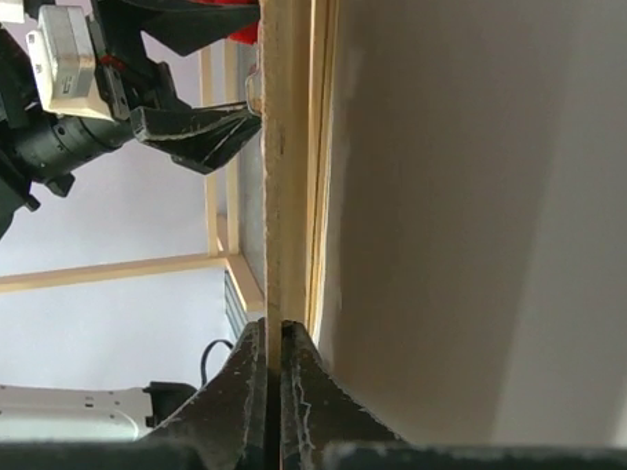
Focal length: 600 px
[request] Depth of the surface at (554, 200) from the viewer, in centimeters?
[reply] around 21.2 cm
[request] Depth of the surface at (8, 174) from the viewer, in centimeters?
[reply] around 43.7 cm
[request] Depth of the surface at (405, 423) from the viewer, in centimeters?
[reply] around 34.4 cm
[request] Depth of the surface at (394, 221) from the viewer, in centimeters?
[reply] around 33.5 cm
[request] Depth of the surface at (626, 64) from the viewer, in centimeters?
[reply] around 17.9 cm
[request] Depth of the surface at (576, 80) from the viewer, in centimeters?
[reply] around 19.8 cm
